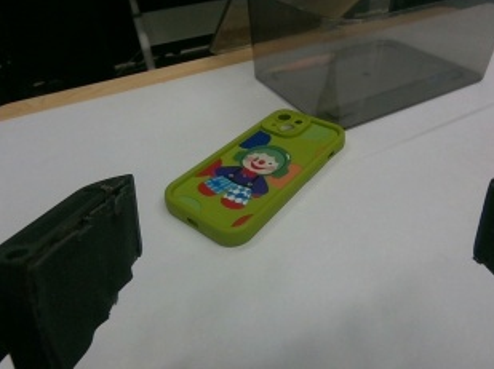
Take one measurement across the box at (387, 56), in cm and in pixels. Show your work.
Actual size ≈ 25.3 cm
Endpoints: (254, 56), (490, 56)
Size in pixels = 490 − 254 = 236 px
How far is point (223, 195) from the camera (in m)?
0.244
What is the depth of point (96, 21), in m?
1.373
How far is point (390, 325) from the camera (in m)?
0.179
